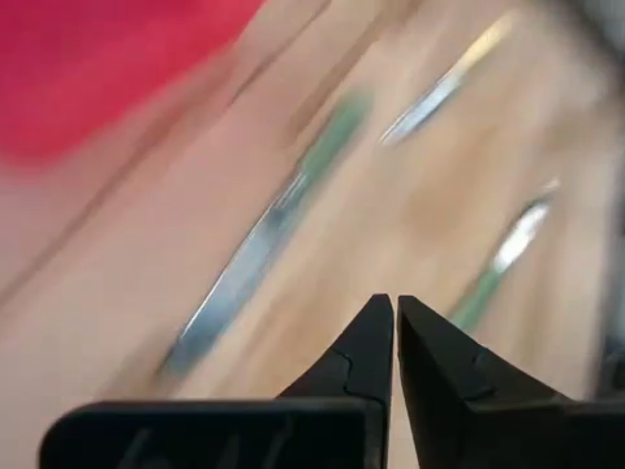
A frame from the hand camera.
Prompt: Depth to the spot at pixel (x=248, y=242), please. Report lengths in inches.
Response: Roughly 9.4 in.

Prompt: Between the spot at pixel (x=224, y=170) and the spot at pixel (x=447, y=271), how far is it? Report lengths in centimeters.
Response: They're about 16.6 cm apart.

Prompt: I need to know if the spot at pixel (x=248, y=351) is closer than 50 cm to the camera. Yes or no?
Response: Yes.

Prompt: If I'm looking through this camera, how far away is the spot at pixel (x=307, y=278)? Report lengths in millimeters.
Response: The spot at pixel (x=307, y=278) sits about 249 mm away.

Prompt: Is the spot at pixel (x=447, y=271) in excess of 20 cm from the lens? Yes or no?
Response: Yes.

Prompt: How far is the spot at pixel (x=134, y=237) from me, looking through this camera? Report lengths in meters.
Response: 0.217 m.

